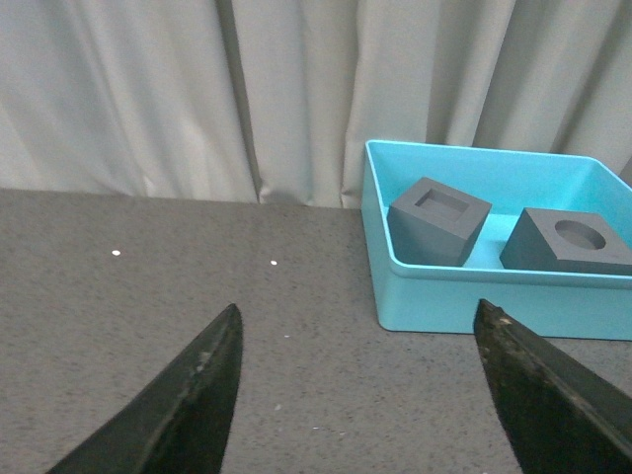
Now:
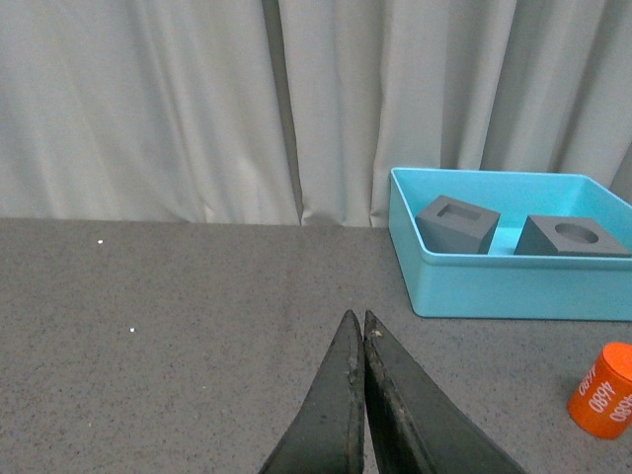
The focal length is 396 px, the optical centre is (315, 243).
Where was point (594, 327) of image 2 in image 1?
[589, 347]
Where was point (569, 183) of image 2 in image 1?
[575, 166]
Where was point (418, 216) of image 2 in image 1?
[392, 206]
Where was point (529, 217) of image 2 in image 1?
[525, 210]
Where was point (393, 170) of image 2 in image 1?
[368, 143]
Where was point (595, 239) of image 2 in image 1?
[602, 243]
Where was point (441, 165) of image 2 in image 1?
[427, 138]
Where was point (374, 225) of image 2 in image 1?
[345, 206]
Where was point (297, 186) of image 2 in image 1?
[253, 157]
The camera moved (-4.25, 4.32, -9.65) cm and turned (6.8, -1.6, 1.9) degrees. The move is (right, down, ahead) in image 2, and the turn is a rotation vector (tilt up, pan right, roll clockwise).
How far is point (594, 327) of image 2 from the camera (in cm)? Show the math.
Same point in image 1: (589, 347)
Lens distortion: small
Without the rotation = (589, 347) rotated by (-6.8, 1.6, -1.9) degrees = (621, 392)
Parallax in y = 392 − 327 = 65 px
Pixels from centre = 392 − 243 = 149 px
Depth = (focal length × move down − pixels from centre × move ahead) / parallax = (396 × 4.32 − 149 × (-9.65)) / 65 = (1710.72 − (-1437.85)) / 65 = 3148.57 / 65 = 48.4 cm
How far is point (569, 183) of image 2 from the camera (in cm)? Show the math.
Same point in image 1: (575, 166)
Lens distortion: small
Without the rotation = (575, 166) rotated by (-6.8, 1.6, -1.9) degrees = (584, 204)
Parallax in y = 204 − 183 = 21 px
Pixels from centre = 204 − 243 = -39 px
Depth = (focal length × move down − pixels from centre × move ahead) / parallax = (396 × 4.32 − (-39) × (-9.65)) / 21 = (1710.72 − 376.35) / 21 = 1334.37 / 21 = 63.5 cm
